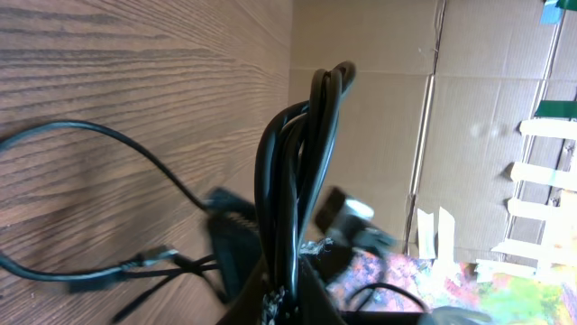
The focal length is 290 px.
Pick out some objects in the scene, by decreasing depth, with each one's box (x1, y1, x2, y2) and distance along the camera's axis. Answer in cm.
1. colorful patterned cloth: [329, 253, 577, 325], 101.1 cm
2. cardboard sheet: [289, 0, 577, 264], 89.8 cm
3. black cable: [254, 61, 355, 304], 8.9 cm

